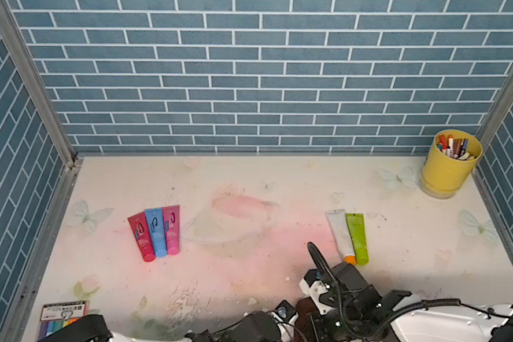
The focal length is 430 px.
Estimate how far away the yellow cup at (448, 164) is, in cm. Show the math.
Physical size ≈ 11.7 cm
Edges: (425, 156), (472, 172)
Apparent size = √((472 − 425)² + (172 − 156)²) = 50 px
Distance from the camera = focal length × physical size ÷ apparent size = 430 × 11.7 ÷ 50 = 100.6 cm
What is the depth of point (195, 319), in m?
0.920
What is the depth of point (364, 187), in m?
1.177
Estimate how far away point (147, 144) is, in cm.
124.4
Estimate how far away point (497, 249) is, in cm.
104.7
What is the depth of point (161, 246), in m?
1.007
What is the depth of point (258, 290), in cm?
96.8
